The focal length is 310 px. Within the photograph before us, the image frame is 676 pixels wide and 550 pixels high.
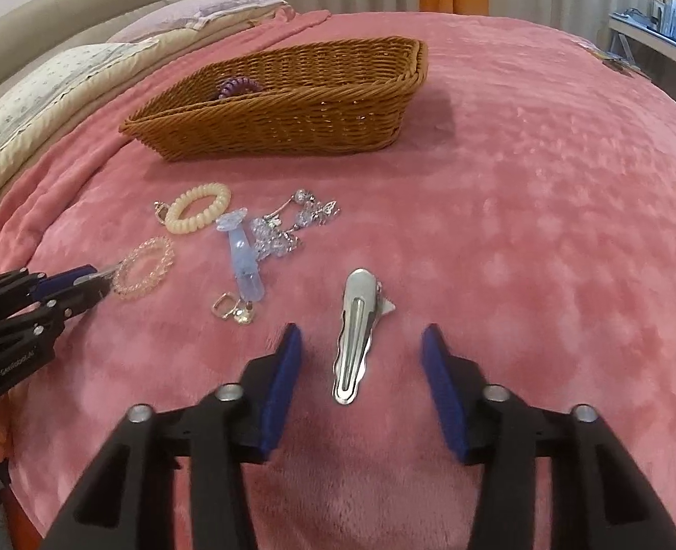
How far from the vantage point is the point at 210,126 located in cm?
22.0

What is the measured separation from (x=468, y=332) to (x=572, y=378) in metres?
0.052

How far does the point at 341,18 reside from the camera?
89.1 cm

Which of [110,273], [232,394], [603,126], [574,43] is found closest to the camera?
[232,394]

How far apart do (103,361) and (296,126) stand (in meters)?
0.200

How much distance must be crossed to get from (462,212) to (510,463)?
144 mm

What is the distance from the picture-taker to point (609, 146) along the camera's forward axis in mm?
193

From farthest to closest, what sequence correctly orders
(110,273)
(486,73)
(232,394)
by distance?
(486,73), (110,273), (232,394)

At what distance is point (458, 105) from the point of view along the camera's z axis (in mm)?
255

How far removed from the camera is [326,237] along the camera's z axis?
0.558ft

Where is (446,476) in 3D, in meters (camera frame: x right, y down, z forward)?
(0.036, 0.072, 0.089)

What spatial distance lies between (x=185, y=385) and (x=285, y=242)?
9.0 cm

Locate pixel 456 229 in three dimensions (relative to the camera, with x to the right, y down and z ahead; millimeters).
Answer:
(63, -24, 158)

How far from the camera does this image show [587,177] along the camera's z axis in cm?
17.0

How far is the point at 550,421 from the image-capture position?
6.0 cm

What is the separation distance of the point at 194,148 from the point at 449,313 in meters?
0.256

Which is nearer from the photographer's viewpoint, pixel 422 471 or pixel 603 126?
pixel 422 471

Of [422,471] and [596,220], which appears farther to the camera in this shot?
[596,220]

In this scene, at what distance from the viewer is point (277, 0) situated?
3.263ft

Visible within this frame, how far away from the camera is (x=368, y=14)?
94.3 centimetres

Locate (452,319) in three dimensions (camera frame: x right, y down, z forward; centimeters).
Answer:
(4.8, 1.9, 12.7)

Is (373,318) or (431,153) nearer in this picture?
(373,318)

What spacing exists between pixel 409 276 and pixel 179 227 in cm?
15.2
